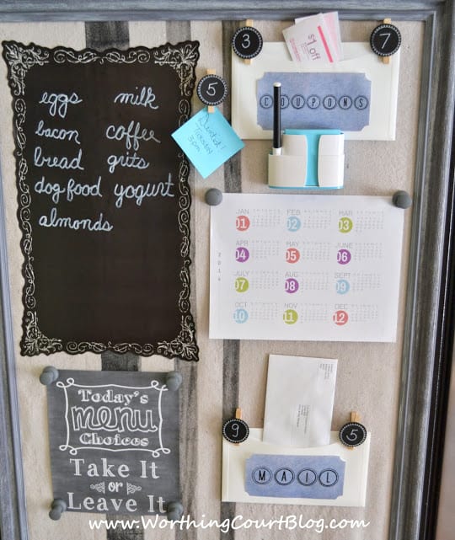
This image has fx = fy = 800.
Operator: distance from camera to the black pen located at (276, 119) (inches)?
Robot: 44.7 in
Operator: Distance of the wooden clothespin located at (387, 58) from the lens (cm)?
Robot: 115.1 cm
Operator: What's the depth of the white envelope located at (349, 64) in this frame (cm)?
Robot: 115.6 cm
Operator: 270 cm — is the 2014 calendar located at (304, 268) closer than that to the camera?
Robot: yes
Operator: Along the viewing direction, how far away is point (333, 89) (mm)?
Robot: 1161 mm
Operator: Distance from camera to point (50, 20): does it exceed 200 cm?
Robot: no
